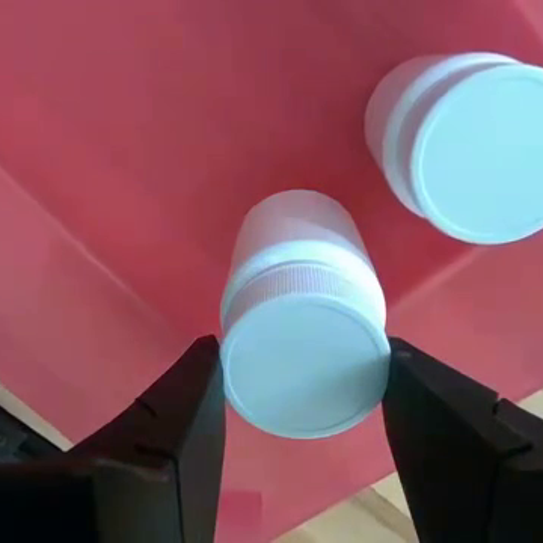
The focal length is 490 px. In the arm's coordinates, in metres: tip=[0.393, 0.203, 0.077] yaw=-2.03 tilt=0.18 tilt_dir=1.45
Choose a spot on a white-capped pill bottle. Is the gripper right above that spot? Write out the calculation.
White-capped pill bottle: pixel (300, 323)
Where the gripper would land: (309, 353)
Gap right in the picture ≈ -0.002 m
Gap up in the picture ≈ 0.013 m
Picture right, in the arm's axes = (cos(yaw), sin(yaw)) = (cos(-2.03), sin(-2.03)) = (-0.443, -0.896)
Picture up, in the arm's axes = (-sin(yaw), cos(yaw)) = (0.896, -0.443)
Move = gap right · picture right + gap up · picture up = -0.002 · (-0.443, -0.896) + 0.013 · (0.896, -0.443) = (0.013, -0.004) m
Target = tip + move = (0.393, 0.203) + (0.013, -0.004) = (0.406, 0.199) m
Length of the move = √(0.013² + (-0.004)²) = 0.014 m
Lined up (within 0.02 m)? 0.014 < 0.02, so yes
